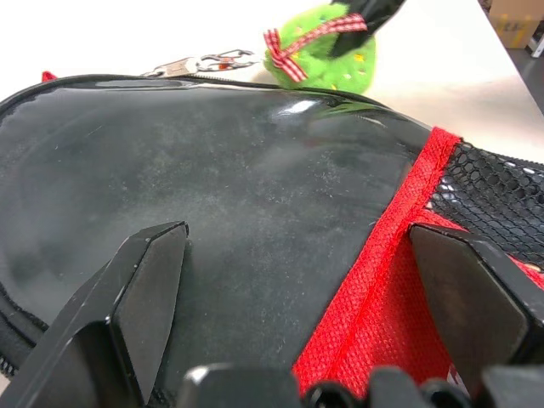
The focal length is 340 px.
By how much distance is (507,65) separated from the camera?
279mm

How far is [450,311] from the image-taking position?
80 millimetres

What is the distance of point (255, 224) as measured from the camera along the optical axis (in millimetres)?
111

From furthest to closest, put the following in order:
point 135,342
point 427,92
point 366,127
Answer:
point 427,92 > point 366,127 > point 135,342

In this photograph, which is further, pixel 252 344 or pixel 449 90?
pixel 449 90

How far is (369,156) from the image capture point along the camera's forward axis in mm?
129

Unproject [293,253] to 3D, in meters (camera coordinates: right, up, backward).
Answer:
(0.007, -0.015, -0.103)

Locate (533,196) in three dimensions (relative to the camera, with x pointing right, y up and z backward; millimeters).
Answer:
(87, 3, -110)

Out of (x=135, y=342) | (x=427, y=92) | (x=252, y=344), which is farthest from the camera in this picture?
(x=427, y=92)

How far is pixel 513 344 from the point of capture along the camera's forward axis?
0.061 m

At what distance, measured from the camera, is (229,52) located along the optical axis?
254 millimetres

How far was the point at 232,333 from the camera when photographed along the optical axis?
0.089 m

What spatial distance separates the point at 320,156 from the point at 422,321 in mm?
68

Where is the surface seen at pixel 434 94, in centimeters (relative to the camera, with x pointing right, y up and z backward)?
(11.4, 7.8, -23.4)

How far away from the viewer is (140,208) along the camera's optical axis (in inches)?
4.49

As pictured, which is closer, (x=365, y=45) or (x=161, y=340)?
(x=161, y=340)

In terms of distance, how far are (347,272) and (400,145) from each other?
0.206 feet

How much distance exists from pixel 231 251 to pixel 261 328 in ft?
0.085

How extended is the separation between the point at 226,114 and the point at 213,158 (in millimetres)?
26

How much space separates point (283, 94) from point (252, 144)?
0.036m

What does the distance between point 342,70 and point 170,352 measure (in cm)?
16.3

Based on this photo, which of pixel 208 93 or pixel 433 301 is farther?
pixel 208 93

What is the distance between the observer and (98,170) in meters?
0.123
